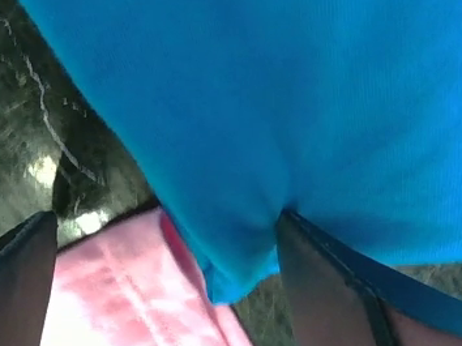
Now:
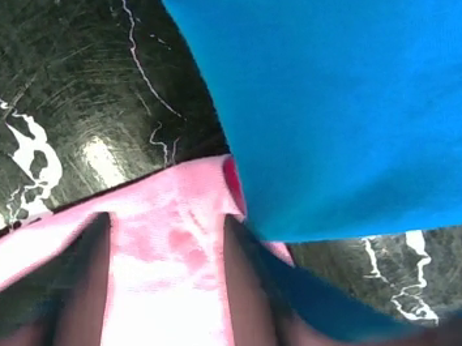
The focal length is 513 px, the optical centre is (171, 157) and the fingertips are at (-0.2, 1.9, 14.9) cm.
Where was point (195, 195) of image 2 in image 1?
[130, 259]
